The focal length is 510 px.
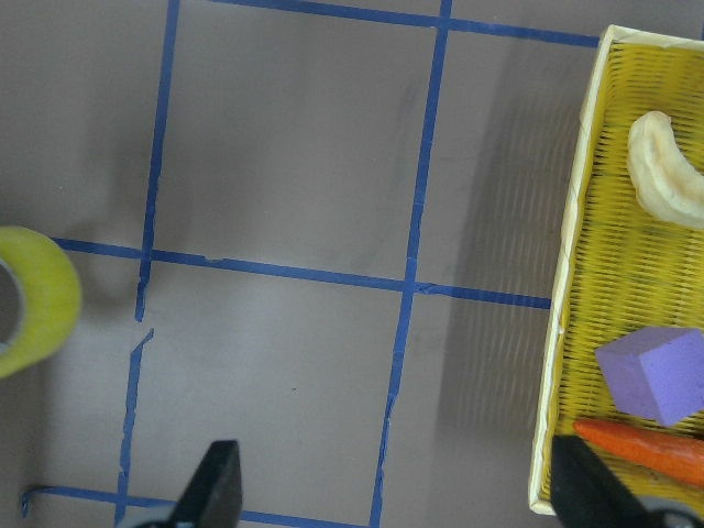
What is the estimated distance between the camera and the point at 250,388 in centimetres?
47.6

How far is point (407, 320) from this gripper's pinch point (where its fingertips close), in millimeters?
312

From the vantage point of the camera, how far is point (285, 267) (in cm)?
46.8

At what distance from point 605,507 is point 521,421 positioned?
38.6 centimetres

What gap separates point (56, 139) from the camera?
46.4 centimetres

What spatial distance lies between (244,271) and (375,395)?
0.167 metres

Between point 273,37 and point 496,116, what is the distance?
21.1 centimetres

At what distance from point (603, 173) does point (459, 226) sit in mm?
134

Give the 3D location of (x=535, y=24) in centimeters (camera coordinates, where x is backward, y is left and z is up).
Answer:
(-45.1, -16.1, 21.4)

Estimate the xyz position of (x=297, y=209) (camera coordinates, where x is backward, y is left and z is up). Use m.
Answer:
(-0.465, 0.051, 0.051)

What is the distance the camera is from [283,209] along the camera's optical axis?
1.526 feet

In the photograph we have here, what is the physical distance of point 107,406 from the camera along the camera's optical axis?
1.572 ft

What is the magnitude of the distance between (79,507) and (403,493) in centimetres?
30.9

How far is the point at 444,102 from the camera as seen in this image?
457mm

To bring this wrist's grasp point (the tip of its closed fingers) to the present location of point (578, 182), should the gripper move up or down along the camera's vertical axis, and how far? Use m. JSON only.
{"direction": "up", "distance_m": 0.123}

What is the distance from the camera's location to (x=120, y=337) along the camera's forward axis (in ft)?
1.557

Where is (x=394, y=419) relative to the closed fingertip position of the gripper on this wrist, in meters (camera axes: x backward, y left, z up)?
(-0.316, -0.026, -0.086)

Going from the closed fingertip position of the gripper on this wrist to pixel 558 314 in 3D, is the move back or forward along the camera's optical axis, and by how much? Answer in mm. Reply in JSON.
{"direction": "forward", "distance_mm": 236}

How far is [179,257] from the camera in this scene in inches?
18.48

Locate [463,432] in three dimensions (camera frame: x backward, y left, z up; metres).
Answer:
(-0.476, -0.103, -0.156)

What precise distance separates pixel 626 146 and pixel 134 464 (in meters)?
0.536

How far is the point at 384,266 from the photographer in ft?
1.532
